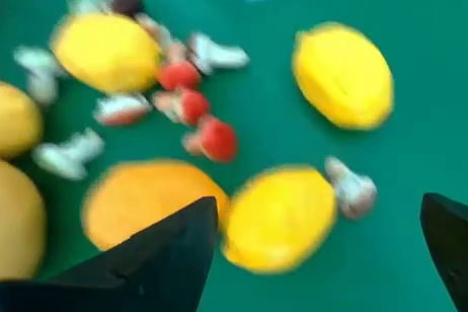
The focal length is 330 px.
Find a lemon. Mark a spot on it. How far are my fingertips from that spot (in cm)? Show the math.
Where the fingertips would meet: pixel (315, 215), depth ≈ 10.9 cm
Lemon: pixel (279, 217), depth ≈ 18.7 cm
Forward = object depth - fingertip depth = 18.7 - 10.9 = 7.8 cm
Right of the fingertips ≈ -1.3 cm
Down from the fingertips ≈ 1.4 cm
Straight-line distance = √(forward² + right² + down²) = √(7.8² + (-1.3)² + 1.4²) = 8.0 cm
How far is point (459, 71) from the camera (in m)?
0.246
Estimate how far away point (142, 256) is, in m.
0.066
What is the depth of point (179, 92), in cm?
23.5
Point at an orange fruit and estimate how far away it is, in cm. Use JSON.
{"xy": [152, 201], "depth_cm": 19.2}
